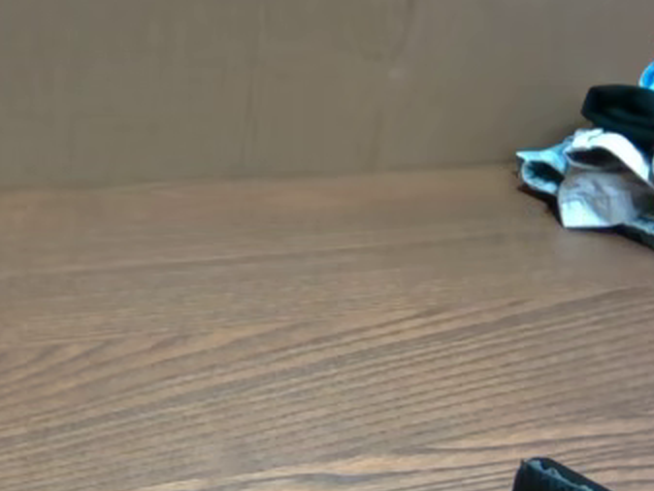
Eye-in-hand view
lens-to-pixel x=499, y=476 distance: 338 mm
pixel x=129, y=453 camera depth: 307 mm
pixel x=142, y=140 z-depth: 579 mm
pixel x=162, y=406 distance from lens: 340 mm
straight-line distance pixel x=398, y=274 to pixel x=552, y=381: 139 mm
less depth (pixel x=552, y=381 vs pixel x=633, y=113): pixel x=552, y=381
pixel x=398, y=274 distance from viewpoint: 508 mm
